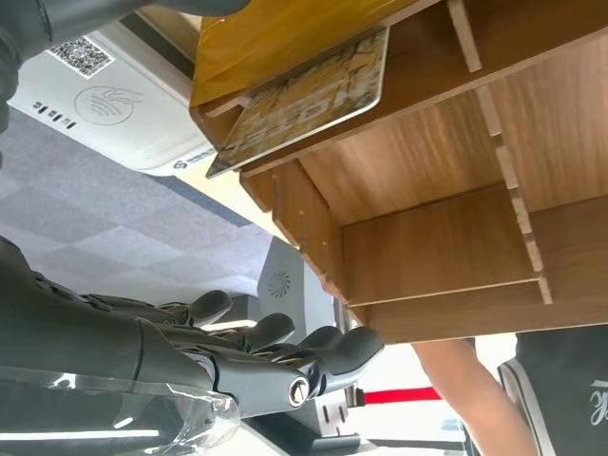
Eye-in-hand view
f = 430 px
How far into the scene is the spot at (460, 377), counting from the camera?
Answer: 686 millimetres
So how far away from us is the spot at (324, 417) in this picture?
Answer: 1233 millimetres
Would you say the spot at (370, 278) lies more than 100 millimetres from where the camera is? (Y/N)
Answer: Y
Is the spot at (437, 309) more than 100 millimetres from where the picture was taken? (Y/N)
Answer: Y
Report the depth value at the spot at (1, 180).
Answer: 1565 millimetres
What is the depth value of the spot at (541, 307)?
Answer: 225 millimetres
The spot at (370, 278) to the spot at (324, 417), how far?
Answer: 1111 millimetres
